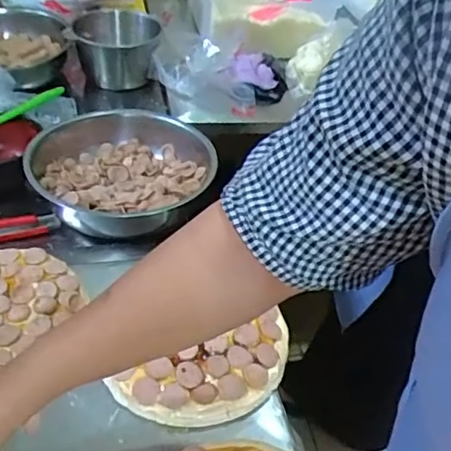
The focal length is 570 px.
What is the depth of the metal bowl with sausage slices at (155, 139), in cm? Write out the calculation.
Opposite edges: (23, 171), (217, 171)
True span ≈ 28.4 cm
Span in the image = 217 − 23 = 194 px
Distance = focal length × true span ÷ span in the image = 570 × 28.4 ÷ 194 = 83.4 cm
